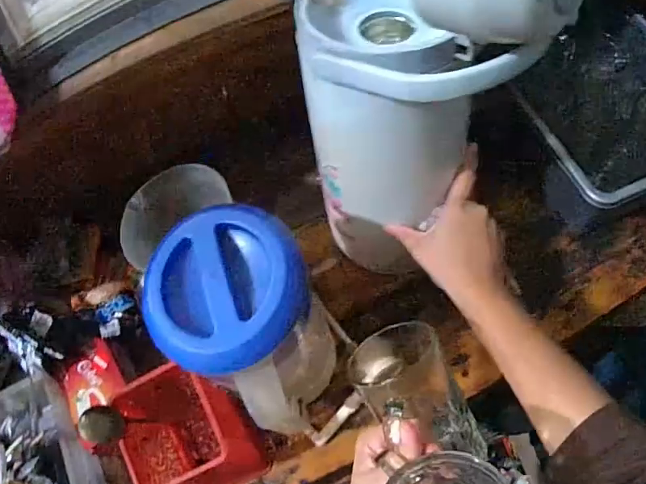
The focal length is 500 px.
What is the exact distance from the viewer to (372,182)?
1.477 feet

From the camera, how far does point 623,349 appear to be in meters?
1.110

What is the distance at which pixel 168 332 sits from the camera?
350 mm

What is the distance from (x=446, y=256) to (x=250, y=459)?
307 mm

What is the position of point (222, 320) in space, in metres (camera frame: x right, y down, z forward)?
(-0.073, 0.053, 0.343)

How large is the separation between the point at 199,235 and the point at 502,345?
0.257 meters

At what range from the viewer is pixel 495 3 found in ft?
0.711

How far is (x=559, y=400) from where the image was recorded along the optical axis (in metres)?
0.328

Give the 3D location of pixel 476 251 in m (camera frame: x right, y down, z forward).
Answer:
(0.139, 0.009, 0.433)

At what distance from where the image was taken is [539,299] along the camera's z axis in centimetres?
55.8

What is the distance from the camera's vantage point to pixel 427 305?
0.547m

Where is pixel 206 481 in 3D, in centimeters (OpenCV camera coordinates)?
(-14.4, 25.3, 49.3)

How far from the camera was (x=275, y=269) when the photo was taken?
35.4cm

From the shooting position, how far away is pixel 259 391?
34.3cm
